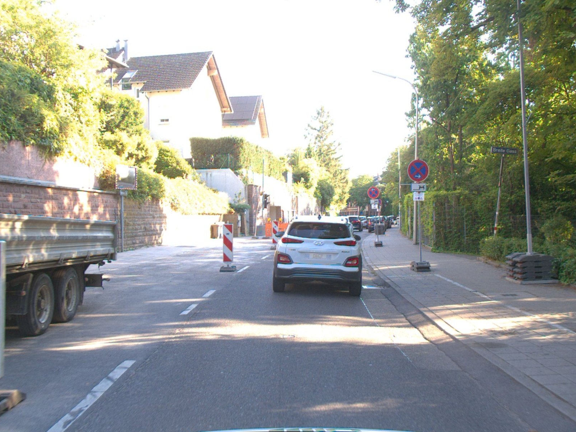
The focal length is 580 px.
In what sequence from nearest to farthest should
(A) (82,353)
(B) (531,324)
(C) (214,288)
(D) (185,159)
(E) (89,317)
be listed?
(A) (82,353), (B) (531,324), (E) (89,317), (C) (214,288), (D) (185,159)

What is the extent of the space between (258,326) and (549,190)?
25312 millimetres

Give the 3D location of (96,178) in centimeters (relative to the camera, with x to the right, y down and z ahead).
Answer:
(-771, -145, 2333)

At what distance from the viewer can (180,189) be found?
33227 mm

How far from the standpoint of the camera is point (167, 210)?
99.4 feet

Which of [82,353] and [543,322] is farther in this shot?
[543,322]

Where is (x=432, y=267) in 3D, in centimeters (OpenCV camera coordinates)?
(412, 140, 1659)

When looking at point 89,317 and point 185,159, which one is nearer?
point 89,317

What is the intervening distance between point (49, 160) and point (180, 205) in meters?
12.2

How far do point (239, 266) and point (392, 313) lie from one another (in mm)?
8641

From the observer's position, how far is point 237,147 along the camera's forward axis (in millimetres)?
47370

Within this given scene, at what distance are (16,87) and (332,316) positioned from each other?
13190 millimetres

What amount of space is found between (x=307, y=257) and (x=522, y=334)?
14.4 ft

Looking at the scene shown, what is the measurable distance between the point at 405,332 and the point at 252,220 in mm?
38246

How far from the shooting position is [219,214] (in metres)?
40.8

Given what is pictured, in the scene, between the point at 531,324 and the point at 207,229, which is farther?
the point at 207,229

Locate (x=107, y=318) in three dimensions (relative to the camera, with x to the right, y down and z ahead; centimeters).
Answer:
(-273, 147, 878)

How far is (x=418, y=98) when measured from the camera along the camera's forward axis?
3203 cm

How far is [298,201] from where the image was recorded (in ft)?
217

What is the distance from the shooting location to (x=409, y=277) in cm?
1444

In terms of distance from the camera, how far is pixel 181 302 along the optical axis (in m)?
10.2

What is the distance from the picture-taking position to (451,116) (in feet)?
89.7

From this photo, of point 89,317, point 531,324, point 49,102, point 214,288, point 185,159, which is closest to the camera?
point 531,324
